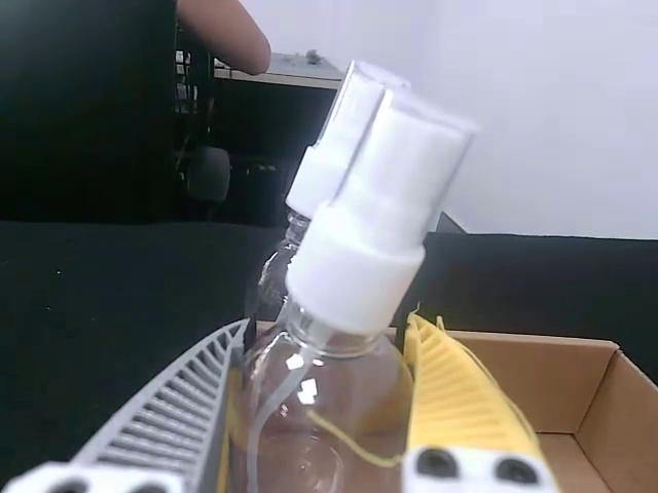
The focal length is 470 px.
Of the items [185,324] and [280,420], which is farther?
[185,324]

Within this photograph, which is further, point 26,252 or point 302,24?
point 302,24

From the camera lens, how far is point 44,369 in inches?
8.97

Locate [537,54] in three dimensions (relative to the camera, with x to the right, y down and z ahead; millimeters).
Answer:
(491, -416, 1049)

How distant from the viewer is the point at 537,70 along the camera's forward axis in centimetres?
104.8

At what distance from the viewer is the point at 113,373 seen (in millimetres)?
231

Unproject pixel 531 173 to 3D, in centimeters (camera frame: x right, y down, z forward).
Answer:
(48.6, -15.5, 106.7)

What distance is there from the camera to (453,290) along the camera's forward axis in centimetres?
34.4

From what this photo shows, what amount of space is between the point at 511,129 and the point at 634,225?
41.2 cm

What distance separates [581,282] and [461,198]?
1006 mm

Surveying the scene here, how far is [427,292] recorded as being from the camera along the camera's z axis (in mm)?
336

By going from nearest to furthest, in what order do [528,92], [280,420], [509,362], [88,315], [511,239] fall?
1. [280,420]
2. [509,362]
3. [88,315]
4. [511,239]
5. [528,92]

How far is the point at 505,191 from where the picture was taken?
3.796 ft

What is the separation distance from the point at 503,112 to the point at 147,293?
109.6 centimetres

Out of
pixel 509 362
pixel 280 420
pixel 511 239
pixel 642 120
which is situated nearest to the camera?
pixel 280 420

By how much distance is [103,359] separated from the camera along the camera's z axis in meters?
0.239

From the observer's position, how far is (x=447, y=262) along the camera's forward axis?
1.254ft

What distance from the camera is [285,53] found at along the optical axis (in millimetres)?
1797

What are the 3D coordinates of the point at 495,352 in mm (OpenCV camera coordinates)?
(75, 47, 197)

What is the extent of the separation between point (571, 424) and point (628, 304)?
0.610ft

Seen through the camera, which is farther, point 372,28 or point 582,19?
point 372,28

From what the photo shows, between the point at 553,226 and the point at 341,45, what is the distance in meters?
1.157

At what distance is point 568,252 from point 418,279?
0.568ft
